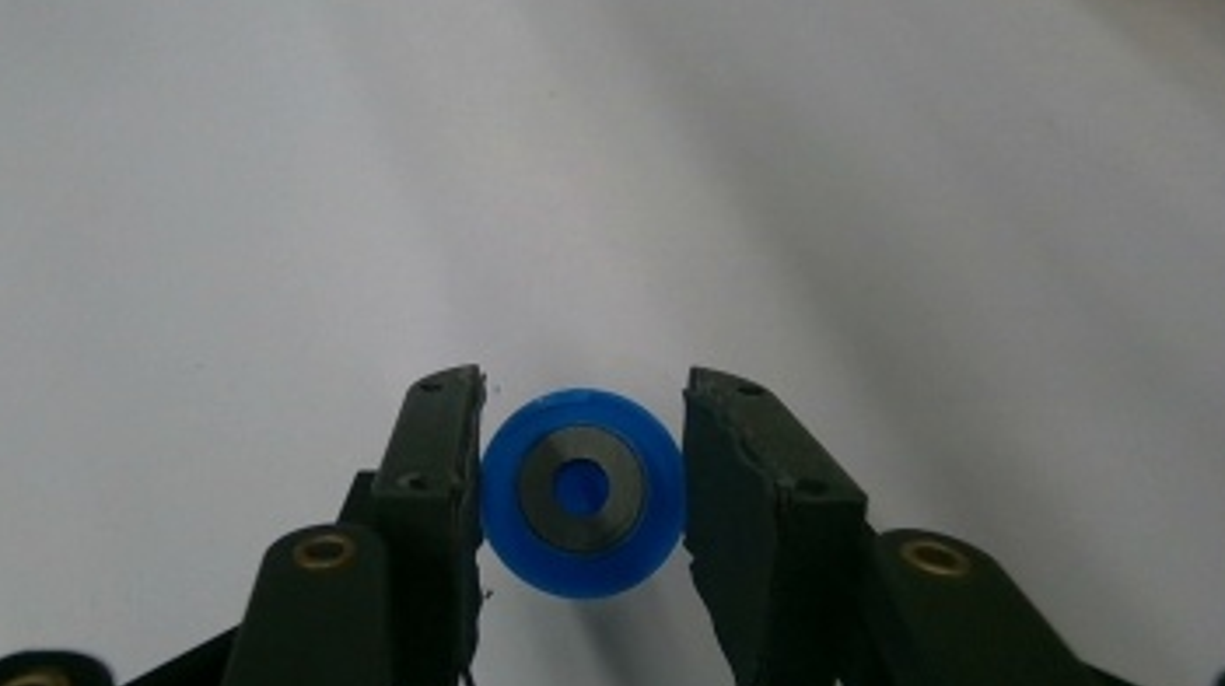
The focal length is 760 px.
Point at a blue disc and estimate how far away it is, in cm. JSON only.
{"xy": [582, 463], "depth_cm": 8.9}
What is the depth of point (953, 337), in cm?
14.1
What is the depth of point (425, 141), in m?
0.174
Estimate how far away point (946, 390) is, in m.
0.137
